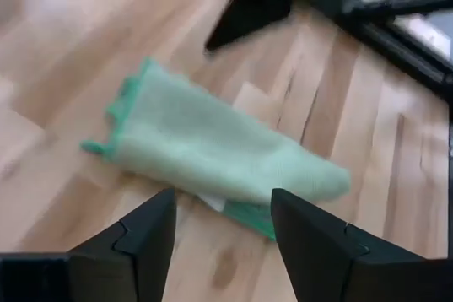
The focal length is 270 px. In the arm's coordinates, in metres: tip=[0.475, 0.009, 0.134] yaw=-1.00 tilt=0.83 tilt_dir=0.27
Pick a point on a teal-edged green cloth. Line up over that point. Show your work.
Teal-edged green cloth: pixel (184, 142)
Where the gripper would land: (165, 244)
Gap right in the image ≈ 0.008 m
Gap up in the image ≈ 0.089 m
Image right, in the arm's axes = (cos(yaw), sin(yaw)) = (cos(-1.00), sin(-1.00)) = (0.540, -0.841)
Image up, in the arm's axes = (-sin(yaw), cos(yaw)) = (0.841, 0.540)
Move = gap right × image right + gap up × image up = 0.008 × (0.540, -0.841) + 0.089 × (0.841, 0.540) = (0.079, 0.041) m
New position = tip + move = (0.475, 0.009) + (0.079, 0.041) = (0.554, 0.050) m
Distance to move = √(0.079² + 0.041²) = 0.089 m
Already lined up (within 0.02 m)? 0.089 ≥ 0.02, so no
